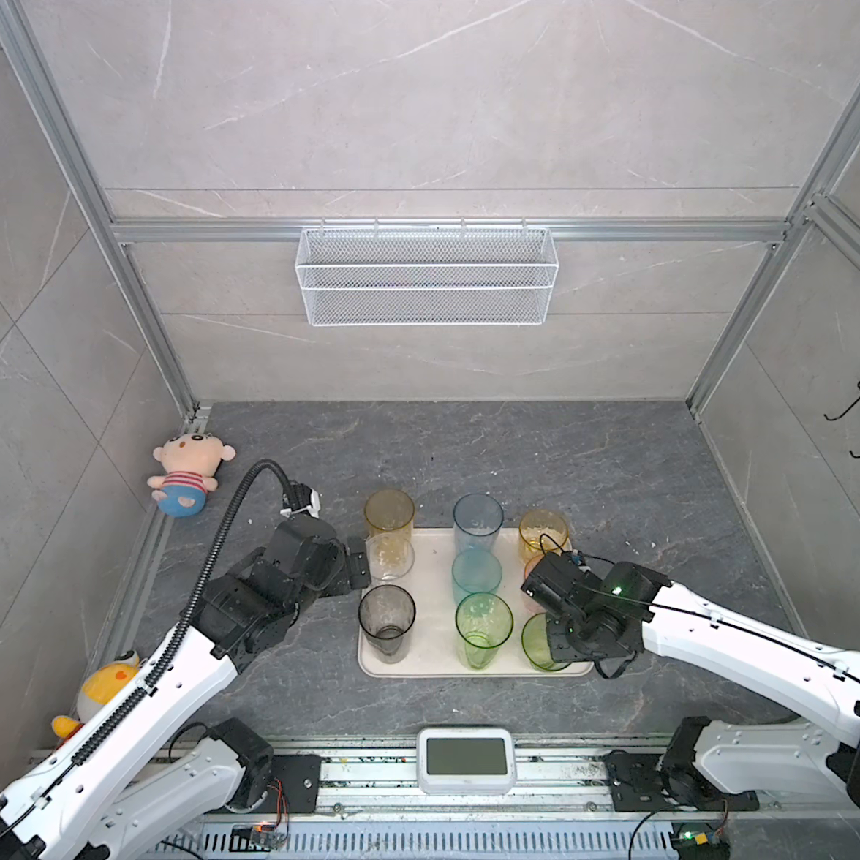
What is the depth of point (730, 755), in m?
0.59
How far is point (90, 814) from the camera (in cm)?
41.0
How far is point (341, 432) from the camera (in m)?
1.18
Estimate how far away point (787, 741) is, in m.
0.54
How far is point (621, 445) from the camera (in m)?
1.17
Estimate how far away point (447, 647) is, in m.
0.87
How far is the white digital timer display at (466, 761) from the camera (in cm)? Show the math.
Opposite edges: (417, 761), (515, 761)
Real span ≈ 13.5 cm
Span in the image = 515 - 417 = 98 px
Focal length ≈ 530 px
Depth = focal length * real span / span in the image = 530 * 13.5 / 98 = 73.0 cm
